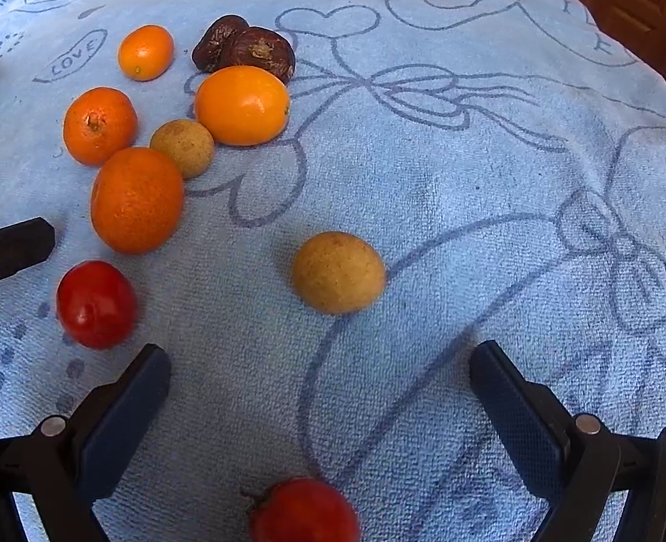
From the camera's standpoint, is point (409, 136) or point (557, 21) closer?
point (409, 136)

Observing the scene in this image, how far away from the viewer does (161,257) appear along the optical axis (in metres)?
0.130

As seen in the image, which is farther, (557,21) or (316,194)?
(557,21)

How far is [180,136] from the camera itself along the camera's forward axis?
132mm

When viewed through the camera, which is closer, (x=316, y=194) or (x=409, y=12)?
(x=316, y=194)

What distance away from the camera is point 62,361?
105 mm

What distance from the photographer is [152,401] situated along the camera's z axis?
0.094m

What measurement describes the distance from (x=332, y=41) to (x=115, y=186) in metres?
0.173

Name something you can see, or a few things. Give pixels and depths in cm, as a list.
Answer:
- soft tomato [305,524]: 7.4 cm

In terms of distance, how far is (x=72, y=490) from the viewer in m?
0.046

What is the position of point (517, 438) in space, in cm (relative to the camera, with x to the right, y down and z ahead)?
(4.7, 4.3, 7.9)

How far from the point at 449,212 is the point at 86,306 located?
136 mm

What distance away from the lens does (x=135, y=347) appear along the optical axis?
4.39 inches

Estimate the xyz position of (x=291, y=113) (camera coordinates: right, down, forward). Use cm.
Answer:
(-2.0, -7.7, 17.1)

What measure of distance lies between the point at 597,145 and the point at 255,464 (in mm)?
223

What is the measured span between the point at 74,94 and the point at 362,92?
197mm

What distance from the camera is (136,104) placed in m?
0.178

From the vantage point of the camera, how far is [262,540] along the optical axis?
7.3cm
